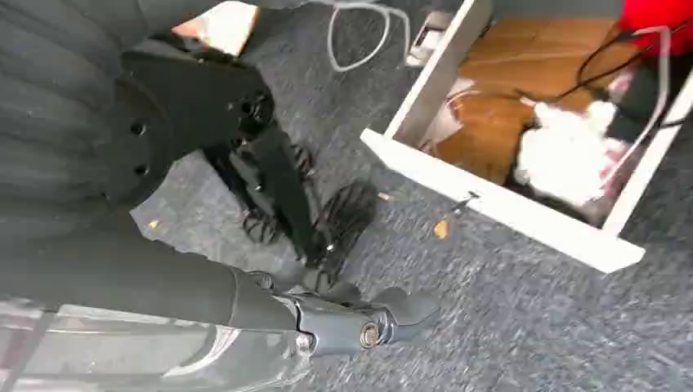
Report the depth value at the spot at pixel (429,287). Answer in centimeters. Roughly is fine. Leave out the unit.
52
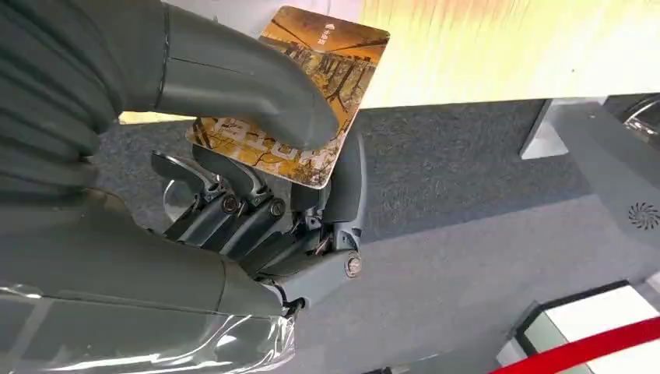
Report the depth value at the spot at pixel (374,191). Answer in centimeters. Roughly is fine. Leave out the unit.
140
